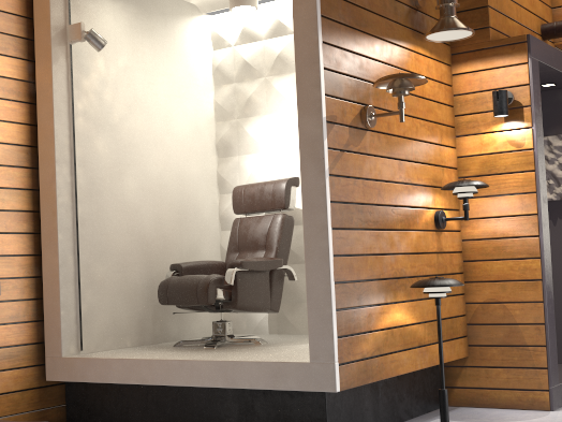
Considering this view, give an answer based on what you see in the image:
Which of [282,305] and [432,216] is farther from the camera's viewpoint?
[282,305]

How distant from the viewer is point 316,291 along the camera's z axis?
15.5 ft

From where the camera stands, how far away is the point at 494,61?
6.06 meters

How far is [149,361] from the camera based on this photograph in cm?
528

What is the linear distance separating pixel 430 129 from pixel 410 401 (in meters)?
1.65

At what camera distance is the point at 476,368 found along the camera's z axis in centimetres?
607

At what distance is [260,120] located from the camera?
6.94 meters

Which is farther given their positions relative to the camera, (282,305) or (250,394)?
(282,305)

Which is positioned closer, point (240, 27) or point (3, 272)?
point (3, 272)

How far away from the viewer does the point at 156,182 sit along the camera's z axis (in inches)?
256

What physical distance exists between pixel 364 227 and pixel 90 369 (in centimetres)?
184

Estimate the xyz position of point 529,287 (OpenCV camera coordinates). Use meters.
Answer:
(1.52, 0.47, 5.91)

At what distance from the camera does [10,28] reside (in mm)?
5720

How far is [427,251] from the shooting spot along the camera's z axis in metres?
5.68

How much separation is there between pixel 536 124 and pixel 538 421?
5.90 ft

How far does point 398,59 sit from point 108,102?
192 cm

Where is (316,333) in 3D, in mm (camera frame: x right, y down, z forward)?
(177, 605, 4708)

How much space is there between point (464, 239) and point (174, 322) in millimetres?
2049

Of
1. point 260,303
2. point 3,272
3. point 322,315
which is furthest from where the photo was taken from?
point 260,303

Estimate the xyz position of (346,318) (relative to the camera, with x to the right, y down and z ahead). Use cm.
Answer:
(33, 54, 478)

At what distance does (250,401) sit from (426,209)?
5.14ft

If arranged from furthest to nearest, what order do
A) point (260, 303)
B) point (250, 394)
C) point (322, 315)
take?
point (260, 303), point (250, 394), point (322, 315)

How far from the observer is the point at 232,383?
4.97m
